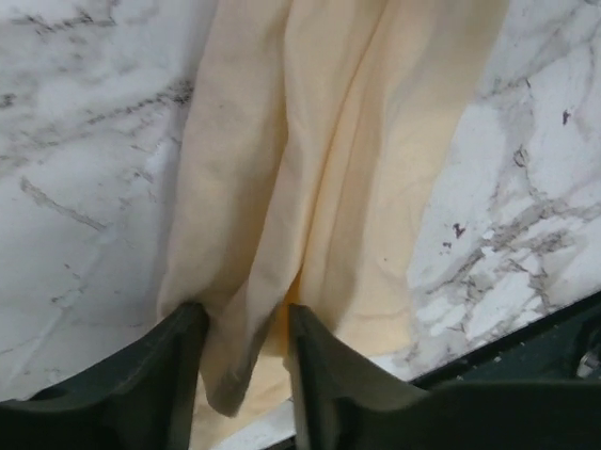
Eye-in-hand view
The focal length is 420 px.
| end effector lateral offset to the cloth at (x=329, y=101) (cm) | 2.8 to the right |
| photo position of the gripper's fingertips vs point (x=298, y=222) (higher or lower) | lower |
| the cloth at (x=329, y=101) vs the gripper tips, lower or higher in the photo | higher |
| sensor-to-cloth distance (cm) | 13.4 |
